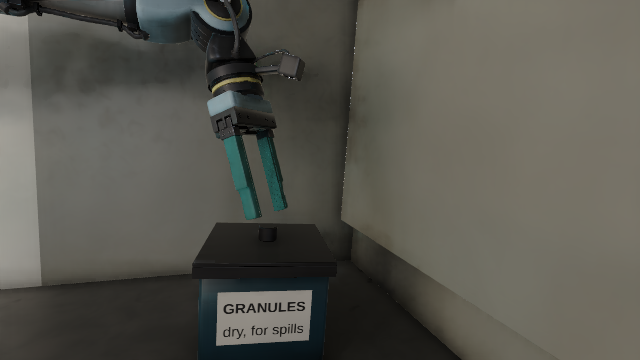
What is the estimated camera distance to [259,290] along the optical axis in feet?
1.038

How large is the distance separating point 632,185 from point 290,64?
31.3cm

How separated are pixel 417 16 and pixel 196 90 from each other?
376mm

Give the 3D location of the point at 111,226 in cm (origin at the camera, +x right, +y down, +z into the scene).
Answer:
(-35.6, 7.9, 50.4)

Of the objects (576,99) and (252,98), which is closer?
(576,99)

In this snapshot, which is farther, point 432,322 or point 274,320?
point 432,322

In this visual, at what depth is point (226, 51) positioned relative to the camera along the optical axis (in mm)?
346

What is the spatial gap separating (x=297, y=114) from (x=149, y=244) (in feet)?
1.190

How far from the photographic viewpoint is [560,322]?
0.785ft

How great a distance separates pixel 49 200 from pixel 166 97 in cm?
24.4

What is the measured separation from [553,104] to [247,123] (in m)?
0.299

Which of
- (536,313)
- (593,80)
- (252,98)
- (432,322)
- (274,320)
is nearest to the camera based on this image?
(593,80)

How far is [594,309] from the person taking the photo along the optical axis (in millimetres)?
219

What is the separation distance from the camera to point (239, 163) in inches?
13.34

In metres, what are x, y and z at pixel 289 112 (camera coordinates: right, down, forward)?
(-0.060, -0.133, 0.582)

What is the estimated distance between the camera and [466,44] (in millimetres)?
333

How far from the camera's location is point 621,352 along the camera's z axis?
204 mm

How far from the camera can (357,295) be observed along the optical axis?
52.1cm

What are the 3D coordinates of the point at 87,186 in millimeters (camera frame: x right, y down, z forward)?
(-381, 11, 484)

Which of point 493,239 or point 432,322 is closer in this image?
point 493,239

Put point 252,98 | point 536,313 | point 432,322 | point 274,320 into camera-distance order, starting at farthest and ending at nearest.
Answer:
point 432,322 → point 252,98 → point 274,320 → point 536,313

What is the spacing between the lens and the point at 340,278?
1.910 feet

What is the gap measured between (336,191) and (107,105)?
0.438 metres
